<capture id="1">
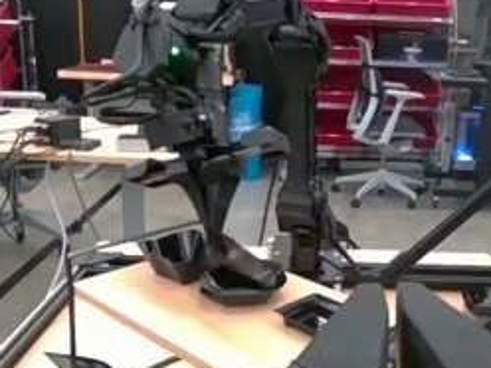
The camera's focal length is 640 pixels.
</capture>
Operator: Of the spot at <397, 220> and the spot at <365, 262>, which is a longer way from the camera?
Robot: The spot at <397, 220>
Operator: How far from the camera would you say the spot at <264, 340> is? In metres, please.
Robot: 0.597 meters
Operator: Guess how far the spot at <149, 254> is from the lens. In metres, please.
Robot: 0.729 meters
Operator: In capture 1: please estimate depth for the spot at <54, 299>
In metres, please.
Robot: 0.971 meters
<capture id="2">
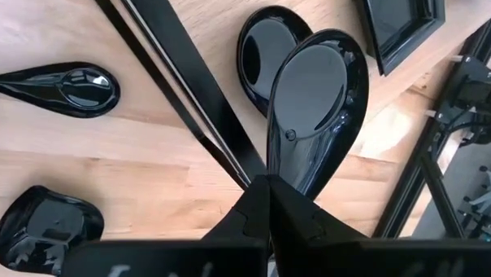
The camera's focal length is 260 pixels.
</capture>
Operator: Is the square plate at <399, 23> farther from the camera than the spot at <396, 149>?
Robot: No
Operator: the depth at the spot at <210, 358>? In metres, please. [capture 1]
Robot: 0.568 meters
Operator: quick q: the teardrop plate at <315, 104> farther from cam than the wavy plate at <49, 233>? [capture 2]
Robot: No
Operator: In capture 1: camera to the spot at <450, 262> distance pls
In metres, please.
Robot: 1.101 meters
